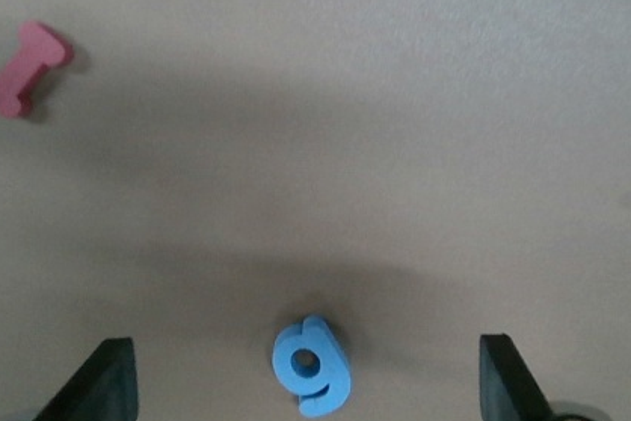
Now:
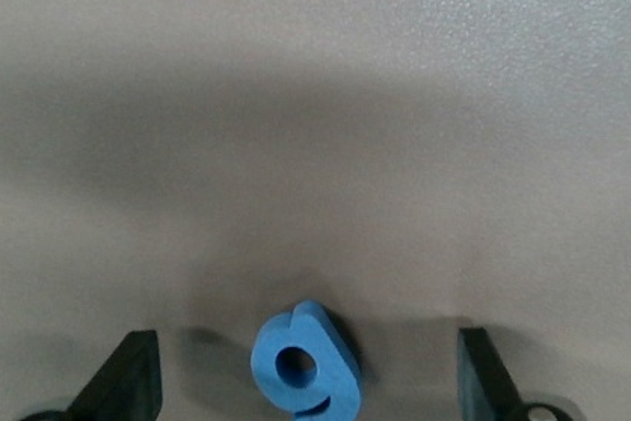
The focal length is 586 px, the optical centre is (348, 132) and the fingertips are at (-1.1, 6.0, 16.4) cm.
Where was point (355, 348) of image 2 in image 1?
[349, 347]
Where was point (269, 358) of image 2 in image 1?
[286, 356]
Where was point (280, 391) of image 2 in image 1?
[292, 380]
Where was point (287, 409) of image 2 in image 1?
[297, 393]
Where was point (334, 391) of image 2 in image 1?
[332, 380]
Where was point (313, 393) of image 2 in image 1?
[316, 381]
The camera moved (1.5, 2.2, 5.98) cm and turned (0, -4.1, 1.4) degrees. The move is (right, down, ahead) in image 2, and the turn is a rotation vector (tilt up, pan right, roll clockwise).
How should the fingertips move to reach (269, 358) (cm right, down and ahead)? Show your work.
In image 1: (286, 356)
Lens distortion: small
With the camera's turn undone = (286, 356) rotated by (0, 4.1, -1.4) degrees = (334, 356)
Disparity in x = 334 - 269 = 65 px
Pixels from centre = 334 - 348 = -14 px
Depth = (focal length * move right - pixels from centre * move ahead) / disparity = (586 * 1.5 - (-14) * 5.98) / 65 = (879 - (-83.72)) / 65 = 962.72 / 65 = 14.8 cm
Right of the camera = (x - centre x) * depth / focal length = (269 - 348) * 14.8 / 586 = -2.0 cm
Down from the camera = (y - centre y) * depth / focal length = (358 - 132) * 14.8 / 586 = 5.7 cm
Offset = (right, down, depth) - fingertips = (-2.0, 5.7, 14.8) - (-1.1, 6.0, 16.4) = (-0.9, -0.3, -1.6) cm
Between the fingers? yes
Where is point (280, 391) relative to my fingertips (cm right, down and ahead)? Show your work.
In image 1: (292, 380)
Lens distortion: small
With the camera's turn undone = (292, 380) rotated by (0, 4.1, -1.4) degrees = (340, 380)
Disparity in x = 340 - 280 = 60 px
Pixels from centre = 340 - 348 = -8 px
Depth = (focal length * move right - pixels from centre * move ahead) / disparity = (586 * 1.5 - (-8) * 5.98) / 60 = (879 - (-47.84)) / 60 = 926.84 / 60 = 15.4 cm
Right of the camera = (x - centre x) * depth / focal length = (280 - 348) * 15.4 / 586 = -1.8 cm
Down from the camera = (y - centre y) * depth / focal length = (391 - 132) * 15.4 / 586 = 6.8 cm
Offset = (right, down, depth) - fingertips = (-1.8, 6.8, 15.4) - (-1.1, 6.0, 16.4) = (-0.7, 0.8, -1.0) cm
Between the fingers? yes
